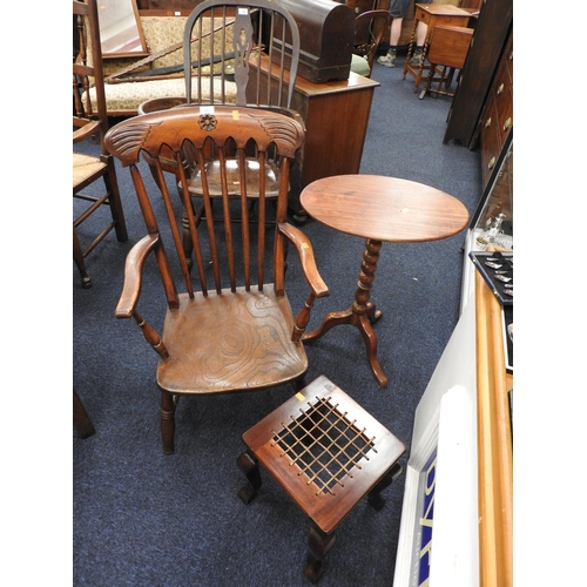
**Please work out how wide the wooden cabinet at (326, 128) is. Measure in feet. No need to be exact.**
2

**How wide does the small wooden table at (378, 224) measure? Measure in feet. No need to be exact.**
2

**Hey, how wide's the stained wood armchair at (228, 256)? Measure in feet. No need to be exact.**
2

